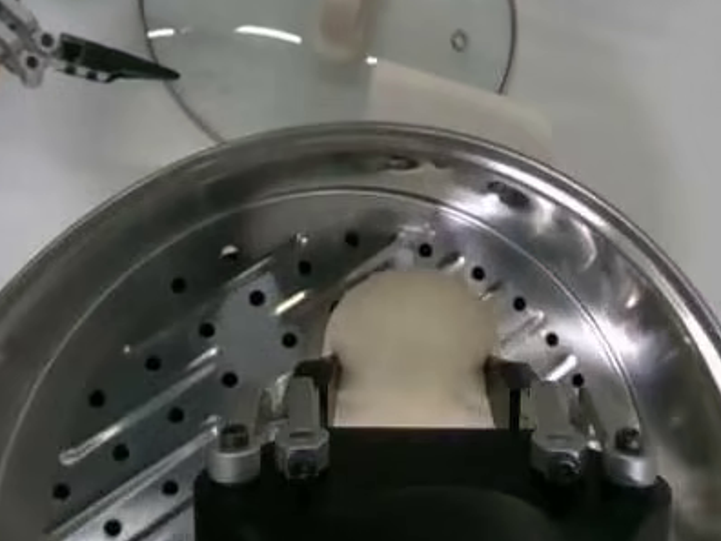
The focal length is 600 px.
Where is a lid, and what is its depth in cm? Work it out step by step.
Location: (253, 40)
Endpoints: (144, 15), (512, 15)
Span in pixels = 512 − 144 = 368 px
Real span ≈ 27.3 cm
Distance from the camera = focal length × real span / span in pixels = 600 × 27.3 / 368 = 44.5 cm
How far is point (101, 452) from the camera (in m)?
0.234
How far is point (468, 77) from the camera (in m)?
0.450
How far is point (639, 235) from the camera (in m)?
0.218
